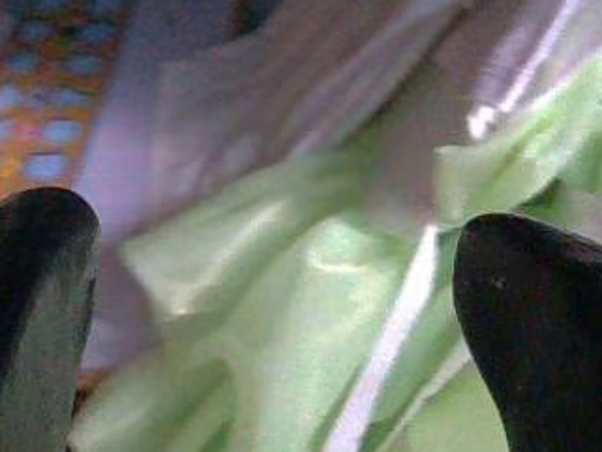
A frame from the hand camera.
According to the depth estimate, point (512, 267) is 0.093m from the camera.
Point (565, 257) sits 0.085m from the camera.
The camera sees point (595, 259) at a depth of 0.085m.
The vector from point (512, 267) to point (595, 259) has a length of 0.010m.
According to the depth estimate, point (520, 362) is 0.092m from the camera.
